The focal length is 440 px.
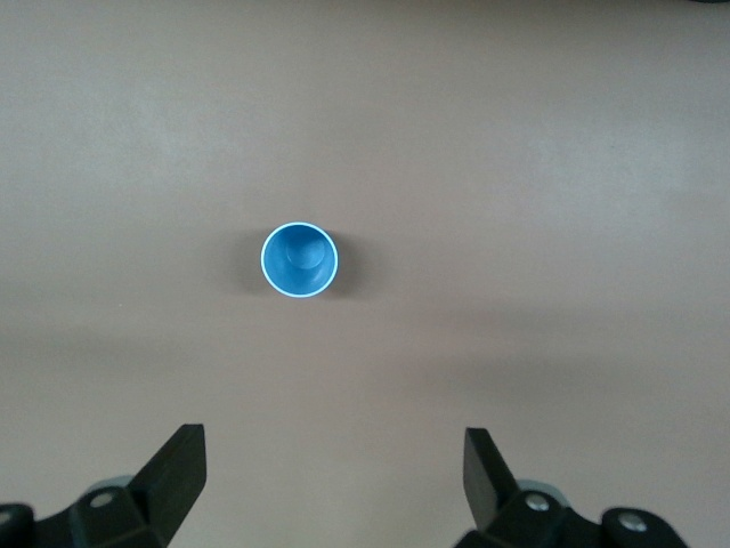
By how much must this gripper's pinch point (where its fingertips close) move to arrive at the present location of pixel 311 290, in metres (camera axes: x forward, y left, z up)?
(0.326, 0.051, 0.043)

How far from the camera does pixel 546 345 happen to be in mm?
590

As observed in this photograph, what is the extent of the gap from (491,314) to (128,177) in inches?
19.16

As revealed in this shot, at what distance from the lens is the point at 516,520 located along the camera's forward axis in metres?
0.098

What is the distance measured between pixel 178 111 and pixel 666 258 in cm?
64.6

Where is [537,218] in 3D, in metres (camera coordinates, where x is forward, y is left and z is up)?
(0.562, -0.217, 0.073)

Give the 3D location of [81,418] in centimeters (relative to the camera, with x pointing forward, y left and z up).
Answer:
(58.1, 38.0, -18.9)

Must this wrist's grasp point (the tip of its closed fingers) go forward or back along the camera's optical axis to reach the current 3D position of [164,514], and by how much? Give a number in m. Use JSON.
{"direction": "back", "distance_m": 0.044}

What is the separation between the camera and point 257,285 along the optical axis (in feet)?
1.844

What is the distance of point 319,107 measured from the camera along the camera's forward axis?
1.737 ft

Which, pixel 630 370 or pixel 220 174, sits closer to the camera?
pixel 220 174

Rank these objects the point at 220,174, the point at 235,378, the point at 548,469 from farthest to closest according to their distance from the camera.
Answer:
the point at 548,469, the point at 235,378, the point at 220,174

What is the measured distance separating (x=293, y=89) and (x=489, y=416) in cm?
49.3

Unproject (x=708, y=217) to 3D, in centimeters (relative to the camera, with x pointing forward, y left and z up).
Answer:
(57.0, -44.5, 7.6)

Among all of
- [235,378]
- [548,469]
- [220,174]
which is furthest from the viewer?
[548,469]

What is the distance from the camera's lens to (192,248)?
21.71 inches

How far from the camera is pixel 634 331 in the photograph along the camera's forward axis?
1.941ft

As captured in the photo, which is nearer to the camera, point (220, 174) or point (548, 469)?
point (220, 174)

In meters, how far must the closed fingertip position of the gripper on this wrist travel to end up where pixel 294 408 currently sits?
0.451

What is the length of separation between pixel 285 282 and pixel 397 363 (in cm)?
19.0

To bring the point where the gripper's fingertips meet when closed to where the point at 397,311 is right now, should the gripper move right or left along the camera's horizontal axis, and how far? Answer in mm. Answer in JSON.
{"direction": "right", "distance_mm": 49}

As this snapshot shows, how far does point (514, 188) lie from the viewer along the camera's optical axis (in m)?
0.555

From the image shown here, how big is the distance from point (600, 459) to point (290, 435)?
17.22 inches

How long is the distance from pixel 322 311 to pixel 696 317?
1.654 feet

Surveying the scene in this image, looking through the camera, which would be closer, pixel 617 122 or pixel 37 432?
pixel 617 122

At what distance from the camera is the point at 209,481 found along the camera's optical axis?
23.76 inches

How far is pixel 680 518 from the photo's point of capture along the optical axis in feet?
2.099
